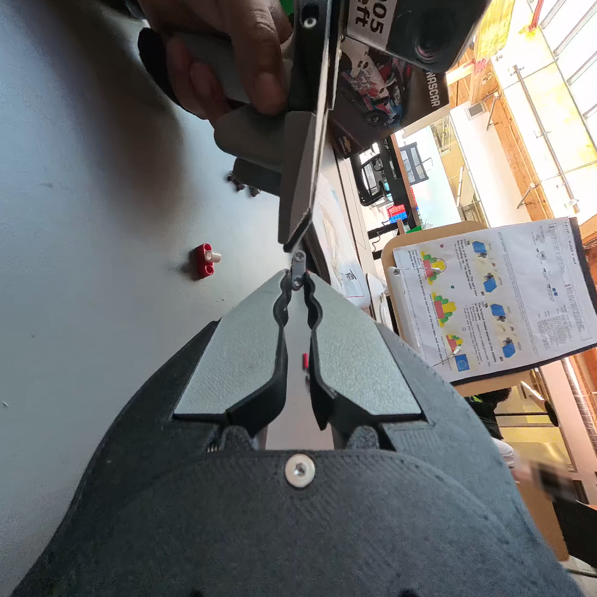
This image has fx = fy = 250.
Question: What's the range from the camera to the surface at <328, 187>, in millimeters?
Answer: Roughly 486 mm

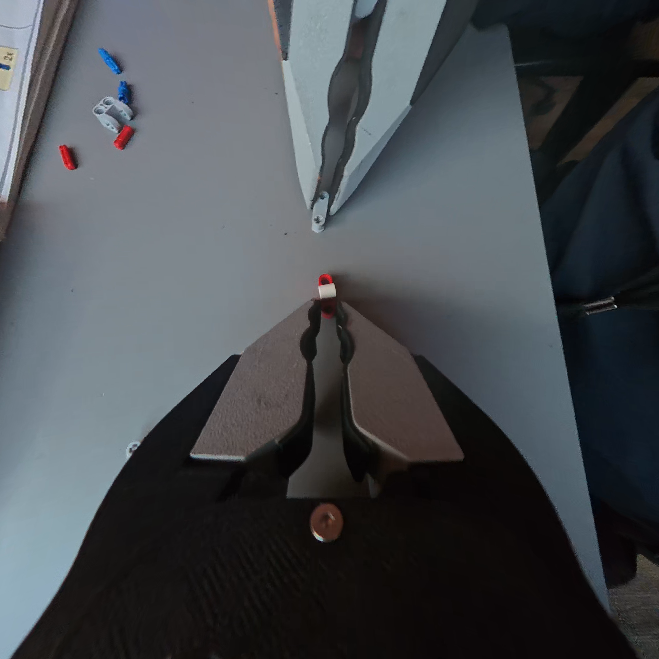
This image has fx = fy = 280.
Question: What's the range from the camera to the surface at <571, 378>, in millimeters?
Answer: Roughly 189 mm

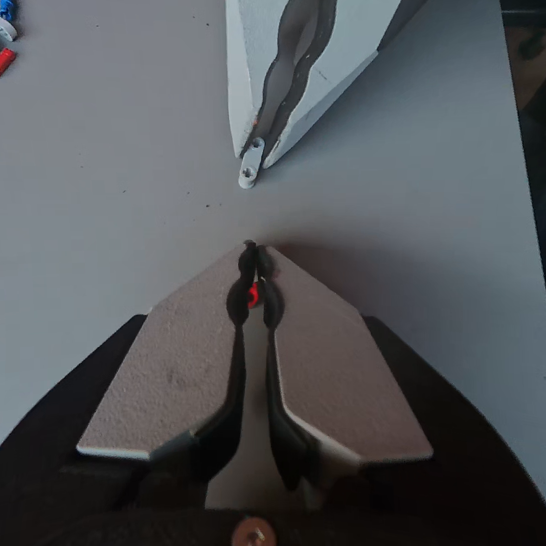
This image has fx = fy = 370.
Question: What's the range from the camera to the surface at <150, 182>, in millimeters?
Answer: Roughly 166 mm

